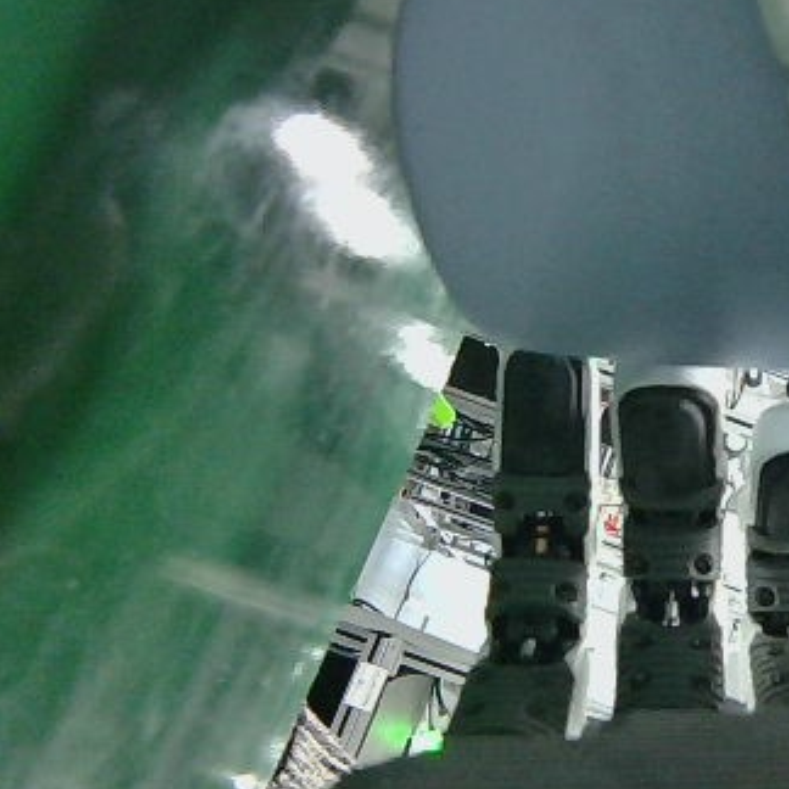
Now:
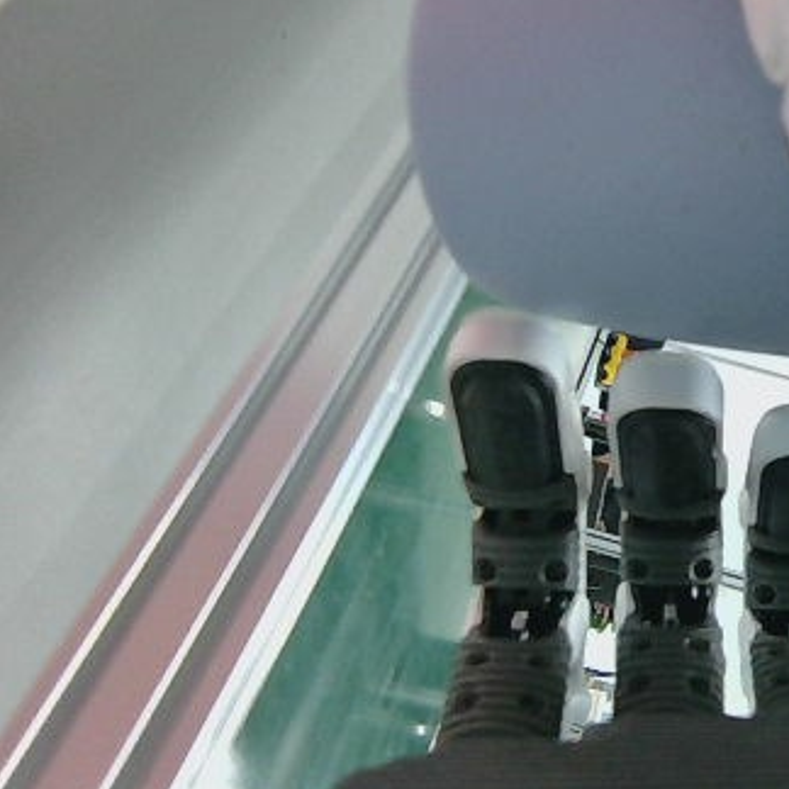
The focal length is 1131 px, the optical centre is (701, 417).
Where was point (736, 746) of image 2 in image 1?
on the gripper
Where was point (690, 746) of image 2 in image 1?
on the gripper
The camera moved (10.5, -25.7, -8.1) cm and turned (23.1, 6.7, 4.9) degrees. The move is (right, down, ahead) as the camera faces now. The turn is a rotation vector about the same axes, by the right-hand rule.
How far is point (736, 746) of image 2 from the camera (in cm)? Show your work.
Match in image 1: it moves with the camera, so can't triangulate
Estimated depth ≈ 11.2 cm
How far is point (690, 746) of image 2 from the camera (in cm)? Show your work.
Match in image 1: it moves with the camera, so can't triangulate
Estimated depth ≈ 11.2 cm
